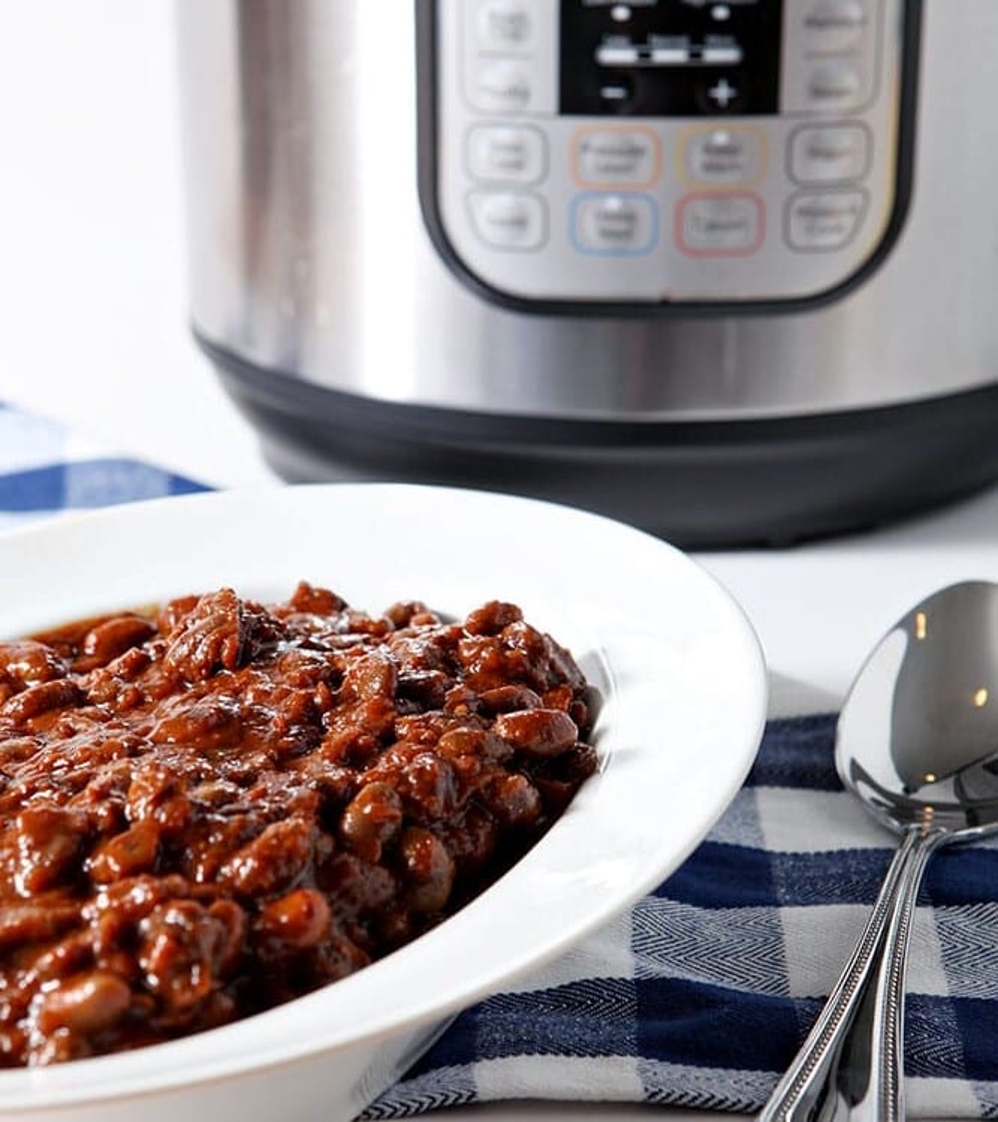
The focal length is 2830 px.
<question>Determine the distance from the bean at column 84, row 1003 to the white button at column 617, row 156. [inches] Roughly is fine. Just the number.</question>
<answer>10</answer>
<question>From the camera's point of view, is the bean at column 84, row 1003 more than 30 inches away?</question>
<answer>Nope.</answer>
<question>camera to the white button at column 617, row 156 distance pls
[inches] Roughly is fine. Just the number.</question>
<answer>24</answer>
<question>how far away is the control panel button at column 720, row 225 from the camera in this shot
[inches] Roughly is fine. Just the number.</question>
<answer>25</answer>
